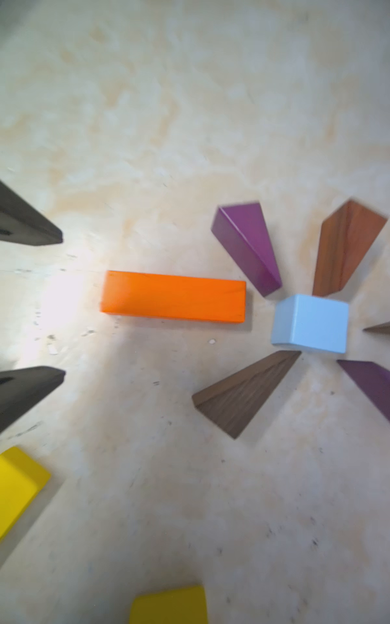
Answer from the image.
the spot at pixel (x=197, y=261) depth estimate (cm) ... 16
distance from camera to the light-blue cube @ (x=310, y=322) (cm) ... 12
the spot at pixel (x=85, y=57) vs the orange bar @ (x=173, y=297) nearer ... orange bar @ (x=173, y=297)
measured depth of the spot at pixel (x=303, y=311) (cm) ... 12
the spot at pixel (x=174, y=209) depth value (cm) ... 17
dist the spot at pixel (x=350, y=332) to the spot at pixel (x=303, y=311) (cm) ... 5
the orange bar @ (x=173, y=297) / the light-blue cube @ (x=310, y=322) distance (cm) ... 8
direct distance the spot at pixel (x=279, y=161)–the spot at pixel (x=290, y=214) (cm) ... 5
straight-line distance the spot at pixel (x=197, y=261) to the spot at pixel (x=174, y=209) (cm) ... 5
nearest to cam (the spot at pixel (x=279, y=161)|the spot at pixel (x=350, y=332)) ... spot at pixel (x=350, y=332)
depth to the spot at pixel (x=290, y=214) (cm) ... 17
